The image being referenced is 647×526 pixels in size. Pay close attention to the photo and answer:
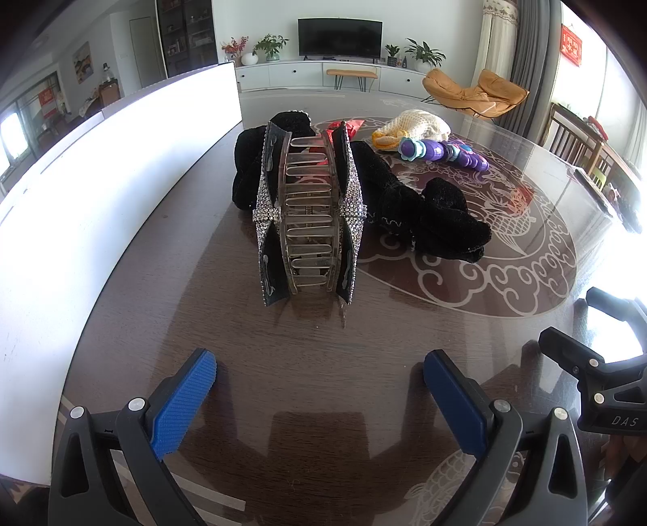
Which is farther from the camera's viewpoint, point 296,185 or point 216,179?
point 216,179

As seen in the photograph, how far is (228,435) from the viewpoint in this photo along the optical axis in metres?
0.093

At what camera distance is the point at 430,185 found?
118mm

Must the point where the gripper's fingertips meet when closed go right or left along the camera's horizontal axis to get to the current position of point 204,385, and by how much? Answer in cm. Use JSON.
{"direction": "left", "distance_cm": 4.8}

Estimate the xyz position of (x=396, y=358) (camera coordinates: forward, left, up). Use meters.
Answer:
(0.114, -0.040, -0.038)

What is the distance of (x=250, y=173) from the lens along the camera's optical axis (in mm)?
147

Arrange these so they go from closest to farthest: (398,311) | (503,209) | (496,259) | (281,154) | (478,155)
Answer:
(281,154)
(398,311)
(496,259)
(503,209)
(478,155)

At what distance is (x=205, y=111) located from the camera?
0.713 ft

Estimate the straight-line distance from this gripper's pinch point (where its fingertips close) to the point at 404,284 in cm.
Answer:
6.1

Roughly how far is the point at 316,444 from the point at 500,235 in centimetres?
20.3

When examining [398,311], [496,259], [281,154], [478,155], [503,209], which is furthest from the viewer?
[478,155]

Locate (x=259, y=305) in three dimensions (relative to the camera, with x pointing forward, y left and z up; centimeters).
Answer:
(13.2, 3.1, -1.3)

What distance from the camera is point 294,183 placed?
4.33 inches

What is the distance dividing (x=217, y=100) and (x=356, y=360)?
320 mm

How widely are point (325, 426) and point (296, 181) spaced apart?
0.112 meters

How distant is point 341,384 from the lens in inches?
4.24

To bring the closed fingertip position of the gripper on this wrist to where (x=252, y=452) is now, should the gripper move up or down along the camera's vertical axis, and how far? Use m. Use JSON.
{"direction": "down", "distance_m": 0.041}

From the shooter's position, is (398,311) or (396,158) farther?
(396,158)

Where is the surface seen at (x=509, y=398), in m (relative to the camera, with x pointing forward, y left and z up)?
(0.095, -0.106, -0.065)

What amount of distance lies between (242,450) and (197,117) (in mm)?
299

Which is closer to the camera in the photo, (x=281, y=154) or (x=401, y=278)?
(x=281, y=154)

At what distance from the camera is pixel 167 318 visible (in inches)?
5.00

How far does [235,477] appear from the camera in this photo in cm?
8.1

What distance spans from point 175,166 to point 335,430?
0.256 meters

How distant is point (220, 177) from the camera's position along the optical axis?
0.209 metres

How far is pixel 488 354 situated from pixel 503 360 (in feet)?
0.040

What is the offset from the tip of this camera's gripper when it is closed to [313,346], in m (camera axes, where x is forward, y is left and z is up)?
(-0.011, 0.001, 0.003)
